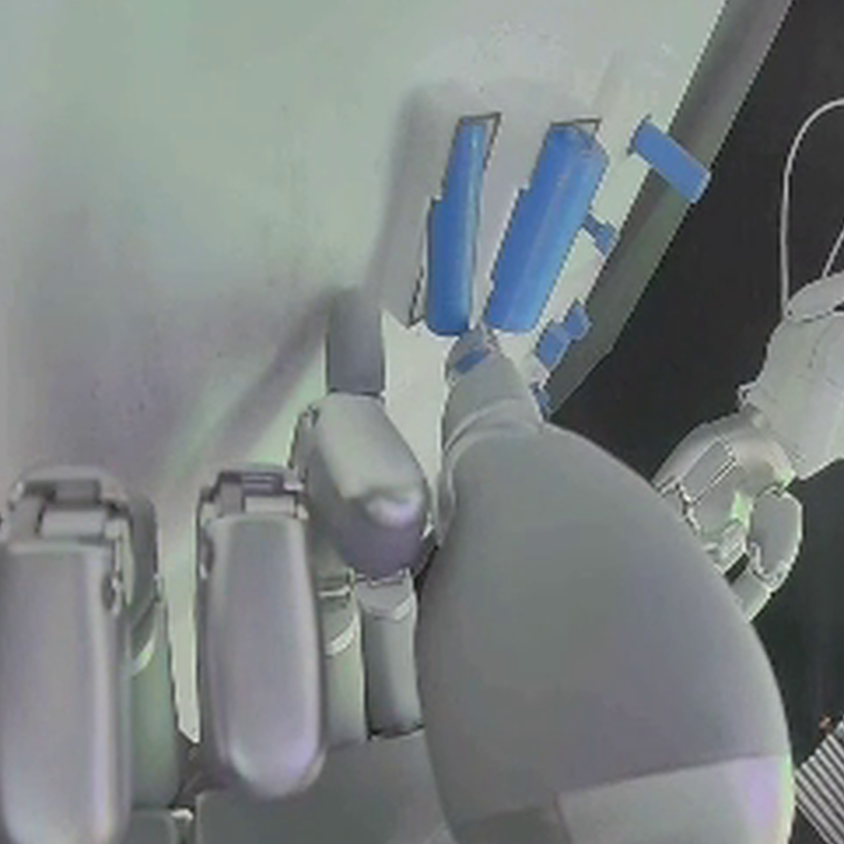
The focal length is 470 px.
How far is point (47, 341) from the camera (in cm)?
6.4
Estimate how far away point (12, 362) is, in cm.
6.0
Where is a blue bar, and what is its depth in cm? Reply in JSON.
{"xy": [544, 218], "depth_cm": 13.6}
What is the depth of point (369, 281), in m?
0.131
